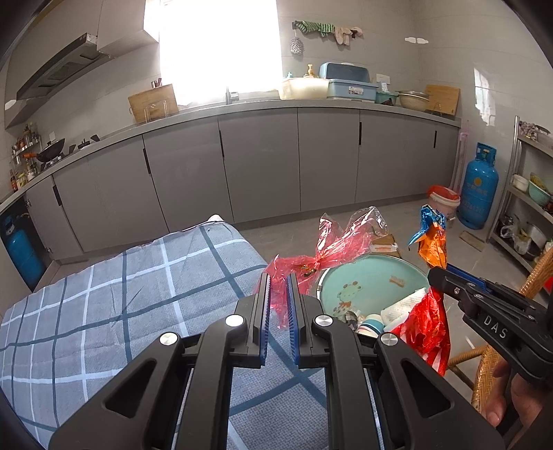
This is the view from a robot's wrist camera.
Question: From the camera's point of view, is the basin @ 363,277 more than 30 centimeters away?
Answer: yes

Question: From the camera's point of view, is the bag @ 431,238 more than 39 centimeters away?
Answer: no

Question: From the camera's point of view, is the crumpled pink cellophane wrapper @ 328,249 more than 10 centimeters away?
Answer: yes

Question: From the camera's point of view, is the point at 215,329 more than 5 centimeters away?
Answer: yes

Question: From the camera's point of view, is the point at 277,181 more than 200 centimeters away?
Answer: no

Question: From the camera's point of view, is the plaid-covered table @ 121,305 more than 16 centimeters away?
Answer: yes

